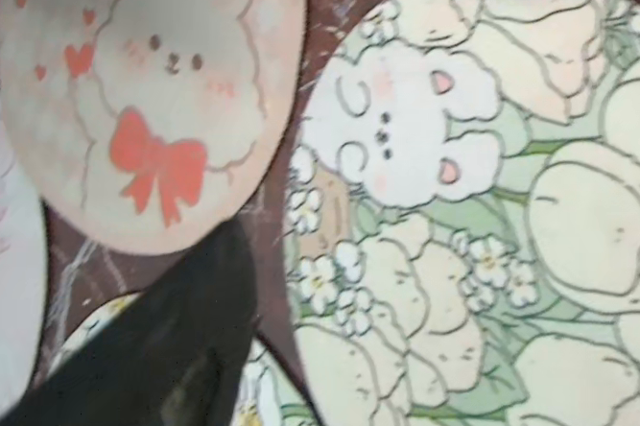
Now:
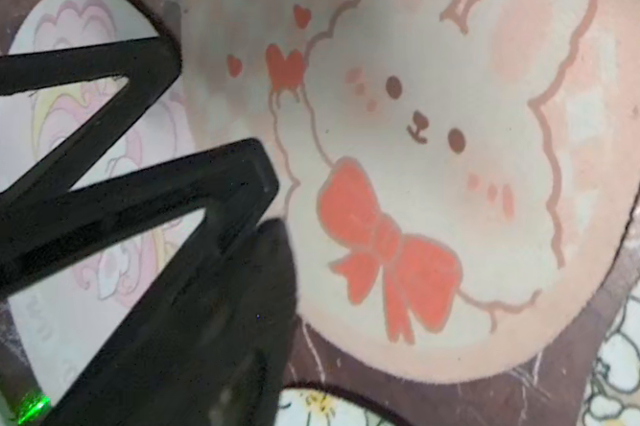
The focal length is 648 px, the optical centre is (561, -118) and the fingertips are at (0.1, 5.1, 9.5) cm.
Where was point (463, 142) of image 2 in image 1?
[201, 61]
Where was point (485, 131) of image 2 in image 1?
[213, 48]
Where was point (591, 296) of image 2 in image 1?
[283, 131]
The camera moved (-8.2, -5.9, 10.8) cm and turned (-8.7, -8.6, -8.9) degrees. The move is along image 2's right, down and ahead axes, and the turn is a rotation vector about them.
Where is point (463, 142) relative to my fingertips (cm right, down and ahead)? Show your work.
Match in image 1: (201, 61)
Lens distortion: small
Corrected for the turn = (201, 61) rotated by (8.7, 8.6, 8.9) degrees = (312, -95)
Shift in y = -95 - 142 = -237 px
Pixels from centre = -95 - (-118) = 23 px
Depth = (focal length * move down - pixels from centre * move ahead) / shift = (648 * (-5.9) - 23 * 10.8) / (-237) = (-3823.2 - 248.4) / (-237) = -4071.6 / (-237) = 17.2 cm
Right of the camera: about -2.6 cm
Down from the camera: about 6.4 cm
From the fingertips = (right, down, depth) - fingertips = (-2.6, 6.4, 17.2) - (0.1, 5.1, 9.5) = (-2.7, 1.3, 7.7) cm
If I closed now, would that point be between the fingertips? no
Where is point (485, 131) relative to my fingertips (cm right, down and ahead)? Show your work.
Match in image 1: (213, 48)
Lens distortion: small
Corrected for the turn = (213, 48) rotated by (8.7, 8.6, 8.9) degrees = (323, -104)
Shift in y = -104 - 131 = -235 px
Pixels from centre = -104 - (-118) = 14 px
Depth = (focal length * move down - pixels from centre * move ahead) / shift = (648 * (-5.9) - 14 * 10.8) / (-235) = (-3823.2 - 151.2) / (-235) = -3974.4 / (-235) = 16.9 cm
Right of the camera: about -2.0 cm
Down from the camera: about 6.1 cm
From the fingertips = (right, down, depth) - fingertips = (-2.0, 6.1, 16.9) - (0.1, 5.1, 9.5) = (-2.1, 1.0, 7.4) cm
If I closed now, would that point be between the fingertips? no
